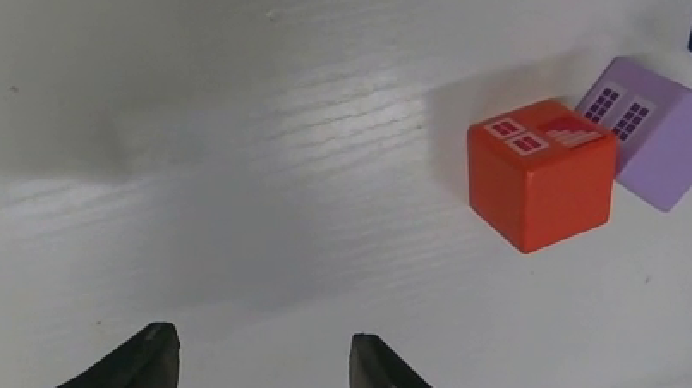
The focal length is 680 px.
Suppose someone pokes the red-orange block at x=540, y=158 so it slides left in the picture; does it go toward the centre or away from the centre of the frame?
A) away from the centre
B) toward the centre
B)

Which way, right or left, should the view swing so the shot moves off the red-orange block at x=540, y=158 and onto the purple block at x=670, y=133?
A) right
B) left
A)

